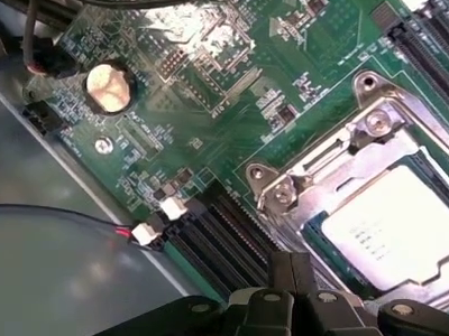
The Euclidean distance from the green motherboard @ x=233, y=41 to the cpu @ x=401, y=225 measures 9.3 centimetres.
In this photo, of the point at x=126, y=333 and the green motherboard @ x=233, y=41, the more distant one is the green motherboard @ x=233, y=41.
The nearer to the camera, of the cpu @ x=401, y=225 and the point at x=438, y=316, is the point at x=438, y=316.
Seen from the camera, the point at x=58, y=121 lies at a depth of 20.3 centimetres.
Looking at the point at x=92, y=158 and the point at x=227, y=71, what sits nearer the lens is the point at x=227, y=71.
